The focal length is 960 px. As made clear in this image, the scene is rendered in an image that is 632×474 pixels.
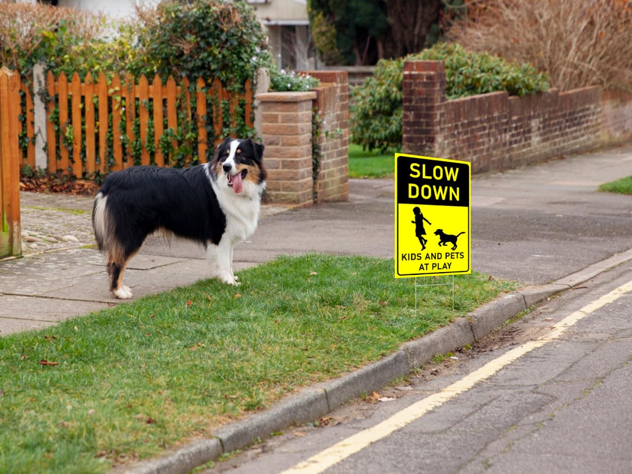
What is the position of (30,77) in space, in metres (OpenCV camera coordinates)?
(-4.45, -2.50, 15.02)

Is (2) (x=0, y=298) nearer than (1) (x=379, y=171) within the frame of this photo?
Yes

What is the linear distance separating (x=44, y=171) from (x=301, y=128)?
4.40 meters

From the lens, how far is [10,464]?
439 centimetres

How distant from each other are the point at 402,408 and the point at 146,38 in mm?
9578

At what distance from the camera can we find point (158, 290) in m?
8.56

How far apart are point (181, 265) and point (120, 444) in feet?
16.6

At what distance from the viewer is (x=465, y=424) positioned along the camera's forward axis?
5578 mm

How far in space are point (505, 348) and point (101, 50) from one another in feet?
32.4

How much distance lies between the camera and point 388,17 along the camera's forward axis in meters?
32.2

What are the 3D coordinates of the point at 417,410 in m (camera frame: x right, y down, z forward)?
(0.62, 1.06, 5.86)

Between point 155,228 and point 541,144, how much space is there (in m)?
15.2

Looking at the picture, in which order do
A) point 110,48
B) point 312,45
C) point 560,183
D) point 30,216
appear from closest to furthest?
1. point 30,216
2. point 110,48
3. point 560,183
4. point 312,45

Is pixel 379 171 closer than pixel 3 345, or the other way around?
pixel 3 345

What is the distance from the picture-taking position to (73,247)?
34.5ft

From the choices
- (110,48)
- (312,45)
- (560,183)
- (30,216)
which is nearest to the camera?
(30,216)

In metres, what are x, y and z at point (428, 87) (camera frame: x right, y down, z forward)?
(2.03, -2.69, 17.27)

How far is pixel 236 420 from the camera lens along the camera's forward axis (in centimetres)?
526

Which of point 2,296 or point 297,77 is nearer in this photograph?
point 2,296

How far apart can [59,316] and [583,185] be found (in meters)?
12.4

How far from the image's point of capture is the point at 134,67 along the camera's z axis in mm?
14461

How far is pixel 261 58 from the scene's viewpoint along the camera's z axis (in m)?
13.8

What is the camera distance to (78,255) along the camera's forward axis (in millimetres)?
10109
